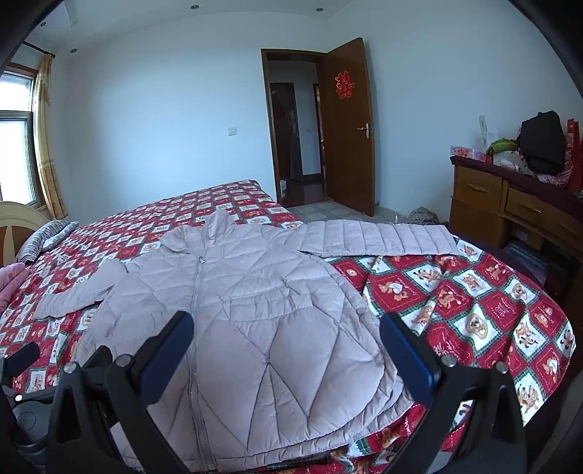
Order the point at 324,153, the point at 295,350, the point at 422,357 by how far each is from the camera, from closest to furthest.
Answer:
1. the point at 422,357
2. the point at 295,350
3. the point at 324,153

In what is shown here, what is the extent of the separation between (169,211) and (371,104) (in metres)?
1.972

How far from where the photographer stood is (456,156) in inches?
31.02

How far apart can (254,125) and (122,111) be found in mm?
1498

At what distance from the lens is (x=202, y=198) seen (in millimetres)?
1182

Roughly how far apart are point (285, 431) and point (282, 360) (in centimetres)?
7.0

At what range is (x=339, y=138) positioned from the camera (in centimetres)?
235.3

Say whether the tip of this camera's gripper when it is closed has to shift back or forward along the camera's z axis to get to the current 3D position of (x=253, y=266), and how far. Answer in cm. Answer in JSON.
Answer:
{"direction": "forward", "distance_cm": 19.3}

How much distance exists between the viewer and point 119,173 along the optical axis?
1.778 metres

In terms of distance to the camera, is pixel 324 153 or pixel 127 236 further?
pixel 324 153

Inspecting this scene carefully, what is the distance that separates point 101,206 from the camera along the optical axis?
1.796 meters

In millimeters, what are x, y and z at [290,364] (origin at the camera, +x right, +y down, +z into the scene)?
(4, 102, 175)

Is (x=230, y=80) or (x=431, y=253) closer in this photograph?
(x=431, y=253)

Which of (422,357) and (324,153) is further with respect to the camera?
(324,153)

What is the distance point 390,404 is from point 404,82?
2155 mm

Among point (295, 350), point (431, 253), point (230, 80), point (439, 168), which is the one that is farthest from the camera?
point (230, 80)

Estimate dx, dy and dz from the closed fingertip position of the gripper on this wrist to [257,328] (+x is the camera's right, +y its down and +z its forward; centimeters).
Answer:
(-2.8, 4.2, 7.5)

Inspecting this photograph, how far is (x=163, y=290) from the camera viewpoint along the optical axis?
33.3 cm

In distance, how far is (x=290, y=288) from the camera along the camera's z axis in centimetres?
23.7

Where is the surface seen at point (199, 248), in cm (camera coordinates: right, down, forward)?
(-18.9, 0.4, 46.4)

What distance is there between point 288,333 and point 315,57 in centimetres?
306.8

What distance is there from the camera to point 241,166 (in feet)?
7.529

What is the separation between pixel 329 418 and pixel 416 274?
21.5 centimetres

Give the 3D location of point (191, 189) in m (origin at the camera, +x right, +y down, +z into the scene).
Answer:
(-0.996, -0.607, 2.172)

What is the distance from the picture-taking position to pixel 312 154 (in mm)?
4158

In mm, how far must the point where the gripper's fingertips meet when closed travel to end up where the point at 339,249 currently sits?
205

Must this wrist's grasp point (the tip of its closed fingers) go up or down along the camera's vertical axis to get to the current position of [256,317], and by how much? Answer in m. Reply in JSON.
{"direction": "down", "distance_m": 0.035}
